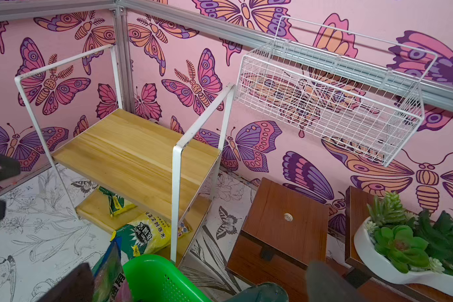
Does the TCP fall short of the green basket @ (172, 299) after 4.8in along its heading? Yes or no? Yes
What direction, left or right, puts the gripper in line with the green basket? left
